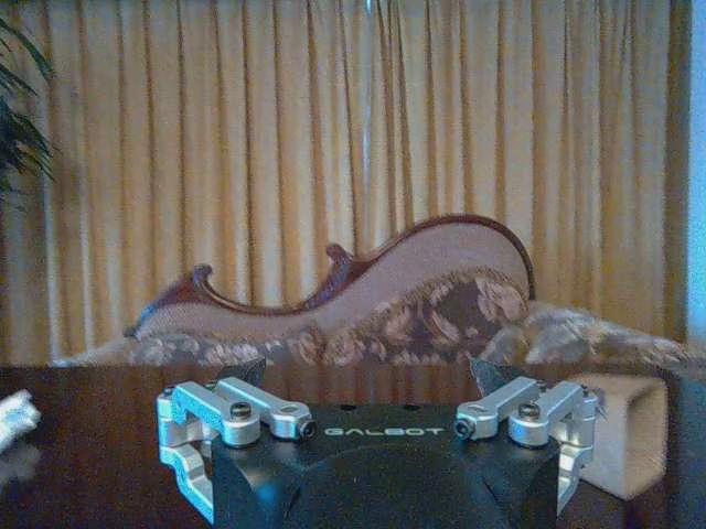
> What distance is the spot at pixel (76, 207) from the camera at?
Approximately 7.7 feet.
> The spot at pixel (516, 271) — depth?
It's about 5.6 feet away.
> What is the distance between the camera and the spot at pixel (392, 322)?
About 5.0 feet.
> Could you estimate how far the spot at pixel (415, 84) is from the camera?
Estimated at 7.4 feet.
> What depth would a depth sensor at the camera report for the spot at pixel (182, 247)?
7.7 feet from the camera.
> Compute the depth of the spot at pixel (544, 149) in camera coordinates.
Estimated at 7.4 feet.
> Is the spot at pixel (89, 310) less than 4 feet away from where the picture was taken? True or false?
False
